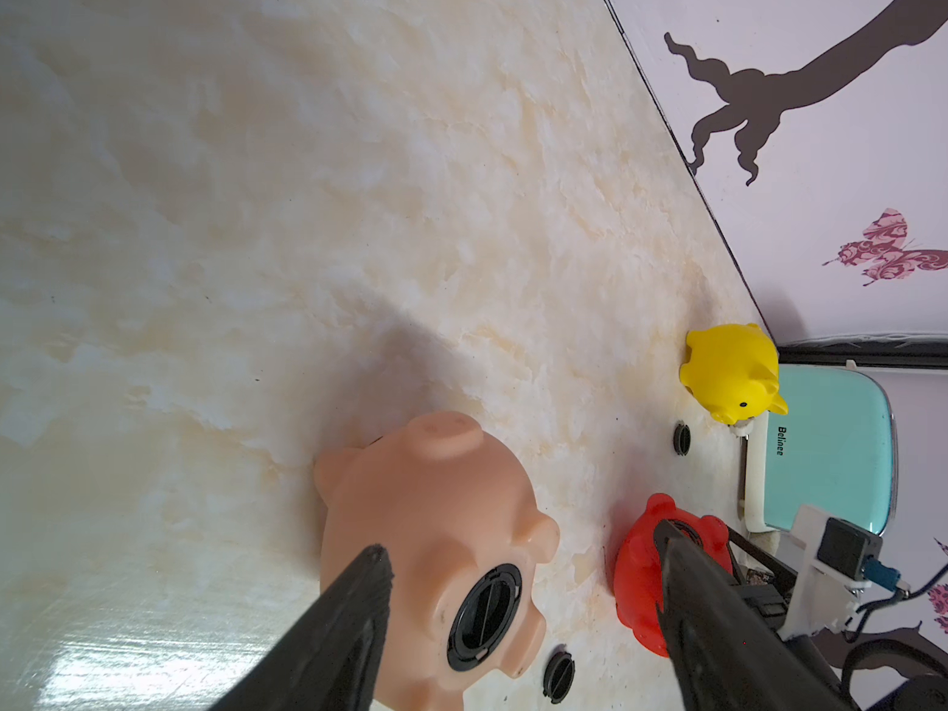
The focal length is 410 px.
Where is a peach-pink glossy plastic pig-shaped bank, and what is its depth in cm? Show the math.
Location: (435, 495)
Endpoints: (382, 436), (493, 668)
Apparent size = sqrt((493 - 382)^2 + (668 - 436)^2) = 257 px
Real size: about 11.3 cm
Distance = focal length * real size / apparent size = 410 * 11.3 / 257 = 18.0 cm
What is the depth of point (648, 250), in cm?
47.9
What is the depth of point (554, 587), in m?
0.356
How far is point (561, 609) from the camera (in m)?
0.362
